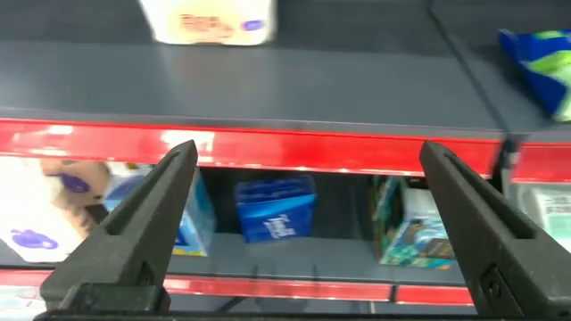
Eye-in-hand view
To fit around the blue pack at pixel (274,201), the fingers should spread 137 mm.
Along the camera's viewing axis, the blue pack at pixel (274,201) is 514 mm out.
